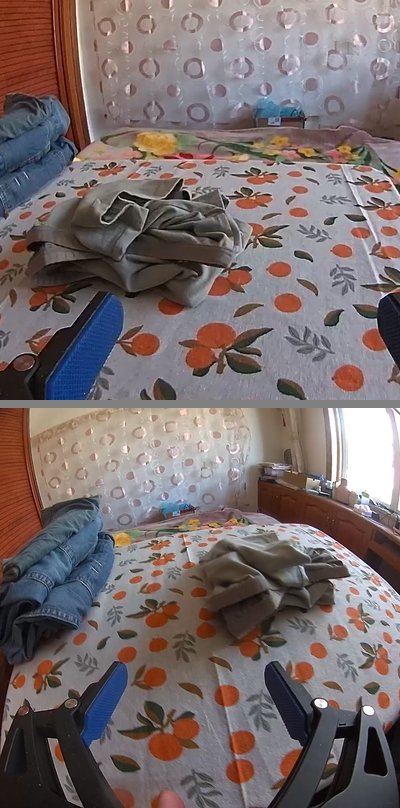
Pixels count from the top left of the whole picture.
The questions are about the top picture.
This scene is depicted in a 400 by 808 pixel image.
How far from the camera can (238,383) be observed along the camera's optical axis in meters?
0.206

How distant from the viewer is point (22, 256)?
1.243 feet

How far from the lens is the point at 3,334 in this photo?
0.258 meters

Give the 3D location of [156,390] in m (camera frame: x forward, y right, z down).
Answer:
(0.206, -0.036, 0.136)

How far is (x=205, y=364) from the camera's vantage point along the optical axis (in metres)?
0.224

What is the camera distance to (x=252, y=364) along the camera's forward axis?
22.1 centimetres

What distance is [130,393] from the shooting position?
0.204m

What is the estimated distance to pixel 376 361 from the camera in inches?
7.89

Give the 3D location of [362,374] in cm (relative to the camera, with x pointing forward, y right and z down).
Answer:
(19.4, 11.6, 13.0)

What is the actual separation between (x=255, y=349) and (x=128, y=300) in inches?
5.06

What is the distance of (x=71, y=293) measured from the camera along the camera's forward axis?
31.2 centimetres

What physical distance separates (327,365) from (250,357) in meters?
0.060
